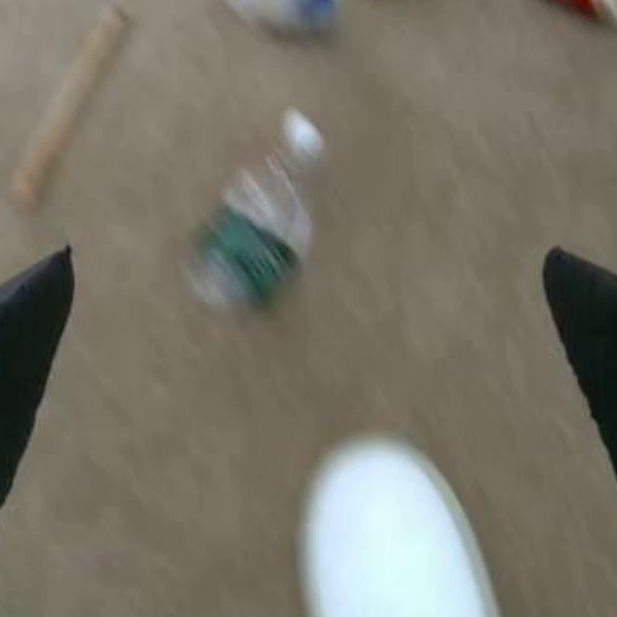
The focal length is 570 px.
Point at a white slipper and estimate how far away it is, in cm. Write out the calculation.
Position in the image: (395, 579)
Opposite edges: (301, 544), (476, 544)
Size in the image = 476 - 301 = 175 px
True size: about 10.9 cm
Depth = focal length * true size / size in the image = 570 * 10.9 / 175 = 35.5 cm
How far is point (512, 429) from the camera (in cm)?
41.5
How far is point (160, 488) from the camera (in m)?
0.416
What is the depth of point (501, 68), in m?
0.609
